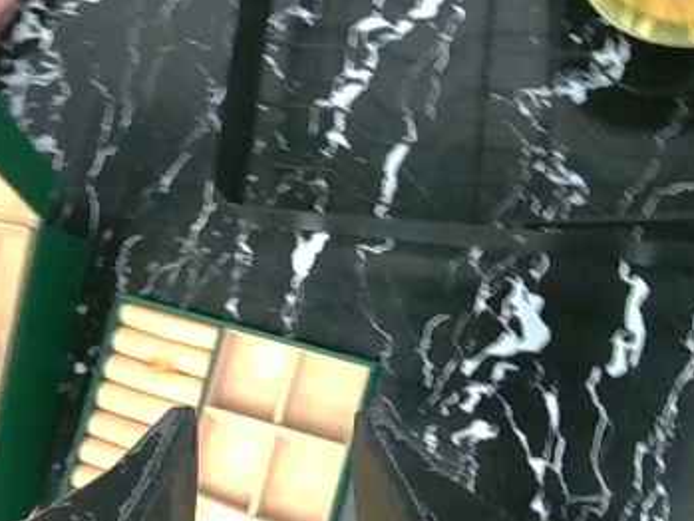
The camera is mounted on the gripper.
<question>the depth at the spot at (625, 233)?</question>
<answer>Depth: 0.426 m.</answer>
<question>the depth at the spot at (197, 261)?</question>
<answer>Depth: 0.462 m.</answer>
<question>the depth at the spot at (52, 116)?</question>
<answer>Depth: 0.498 m.</answer>
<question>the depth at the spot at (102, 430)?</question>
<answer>Depth: 0.430 m.</answer>
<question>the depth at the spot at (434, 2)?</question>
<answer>Depth: 0.470 m.</answer>
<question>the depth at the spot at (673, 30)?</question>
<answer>Depth: 0.382 m.</answer>
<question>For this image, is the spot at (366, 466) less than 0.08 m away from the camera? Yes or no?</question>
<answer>No.</answer>
